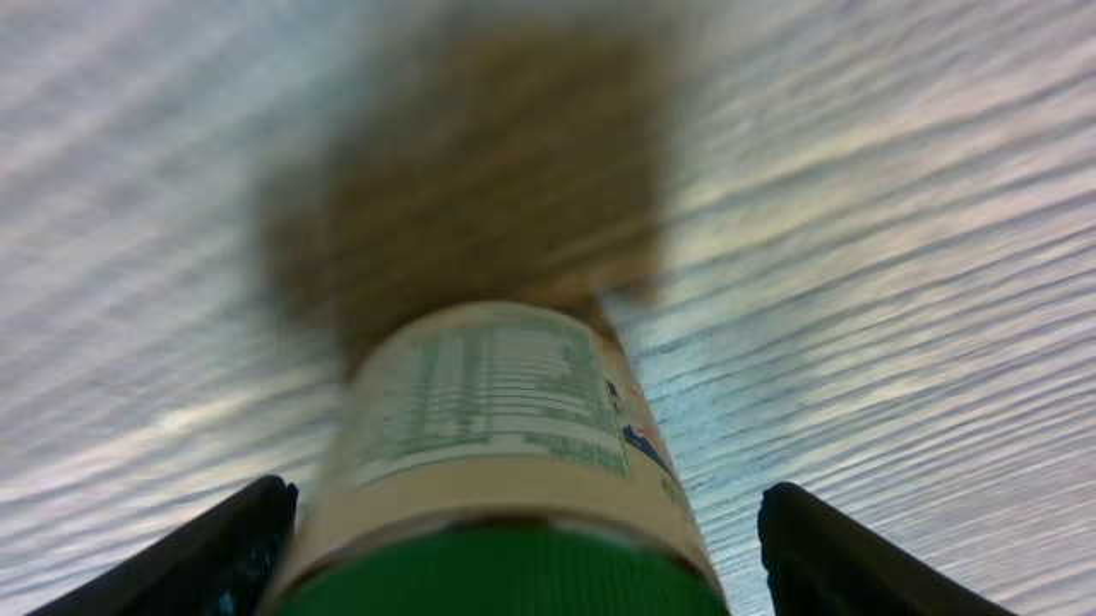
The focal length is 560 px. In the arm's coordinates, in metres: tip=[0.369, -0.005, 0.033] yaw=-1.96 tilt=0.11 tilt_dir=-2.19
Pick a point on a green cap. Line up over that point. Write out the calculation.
Green cap: at (485, 572)
Going straight down, the gripper lands at: (525, 387)
Error right in the image ≈ -0.009 m
Error up in the image ≈ 0.022 m (measured in the arm's xy plane; from this camera angle, the point appears below the landing spot)
Image right, in the arm's axes = (cos(yaw), sin(yaw)) = (cos(-1.96), sin(-1.96)) = (-0.379, -0.925)
Image up, in the arm's axes = (-sin(yaw), cos(yaw)) = (0.925, -0.379)
Move = error right × image right + error up × image up = -0.009 × (-0.379, -0.925) + 0.022 × (0.925, -0.379) = (0.024, 0.000) m
Goal = tip + move = (0.369, -0.005) + (0.024, 0.000) = (0.393, -0.005) m
Distance to move = √(0.024² + 0.000²) = 0.024 m
Already lined up (within 0.02 m)? 0.024 ≥ 0.02, so no
